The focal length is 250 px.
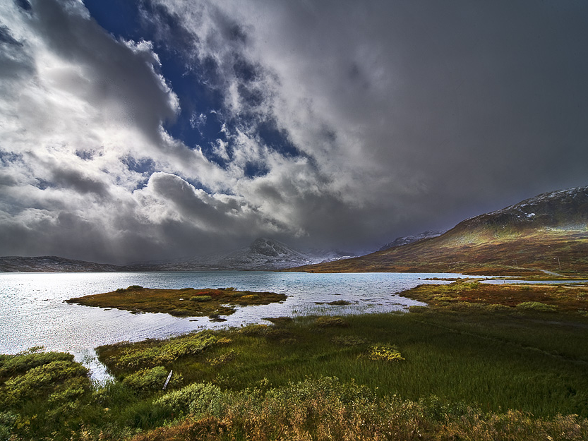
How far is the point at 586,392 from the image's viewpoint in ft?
42.8

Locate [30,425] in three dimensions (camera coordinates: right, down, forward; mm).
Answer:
(-12006, 9434, 10423)

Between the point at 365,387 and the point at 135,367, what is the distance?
55.6ft

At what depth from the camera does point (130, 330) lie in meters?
31.1

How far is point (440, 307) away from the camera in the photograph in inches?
1825

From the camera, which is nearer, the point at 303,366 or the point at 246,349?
the point at 303,366

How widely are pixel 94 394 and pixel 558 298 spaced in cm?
7083

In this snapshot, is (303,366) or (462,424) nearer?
(462,424)

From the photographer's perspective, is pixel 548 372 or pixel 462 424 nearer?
pixel 462 424

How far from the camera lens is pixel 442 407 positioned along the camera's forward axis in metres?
10.5

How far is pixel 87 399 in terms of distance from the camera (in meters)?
13.0

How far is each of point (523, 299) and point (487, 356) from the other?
42.0m

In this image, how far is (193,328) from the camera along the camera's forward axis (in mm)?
32581

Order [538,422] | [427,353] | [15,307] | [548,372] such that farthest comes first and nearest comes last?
[15,307] → [427,353] → [548,372] → [538,422]

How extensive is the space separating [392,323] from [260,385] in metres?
24.2

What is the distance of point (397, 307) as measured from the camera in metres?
47.6

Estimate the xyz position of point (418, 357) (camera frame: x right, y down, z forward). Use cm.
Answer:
(955, 1081, 1935)

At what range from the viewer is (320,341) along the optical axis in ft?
82.0

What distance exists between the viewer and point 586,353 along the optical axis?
63.7ft

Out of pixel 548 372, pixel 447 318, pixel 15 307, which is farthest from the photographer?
pixel 15 307

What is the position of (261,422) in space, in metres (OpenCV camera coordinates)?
(-1.19, 7.21, 8.51)

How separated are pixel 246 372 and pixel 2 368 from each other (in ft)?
61.2

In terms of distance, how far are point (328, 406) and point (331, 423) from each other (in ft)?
5.01
